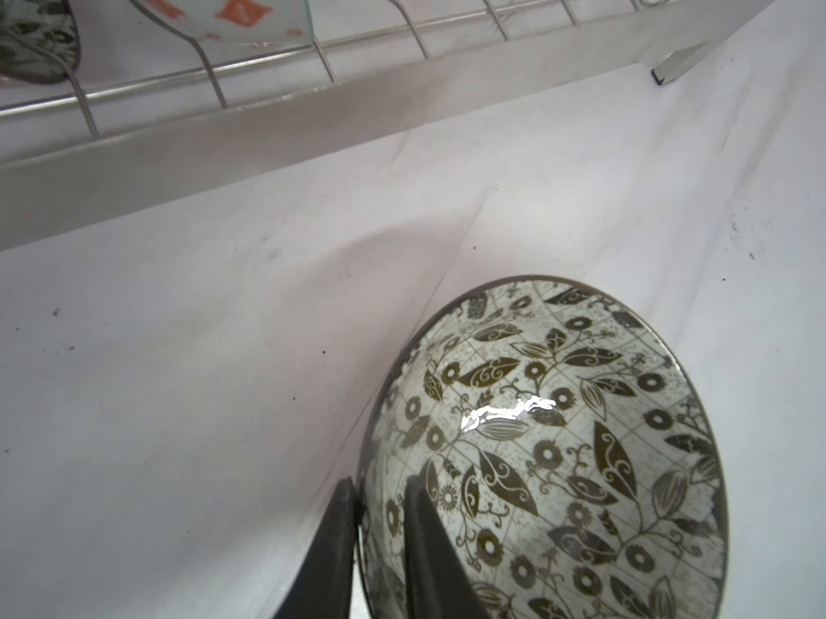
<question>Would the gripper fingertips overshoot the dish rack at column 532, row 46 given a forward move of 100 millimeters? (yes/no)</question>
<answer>Yes.</answer>
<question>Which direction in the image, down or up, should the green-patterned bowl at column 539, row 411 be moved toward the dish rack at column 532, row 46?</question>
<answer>Up.</answer>
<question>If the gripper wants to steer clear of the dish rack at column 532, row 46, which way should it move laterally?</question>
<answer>Left.</answer>
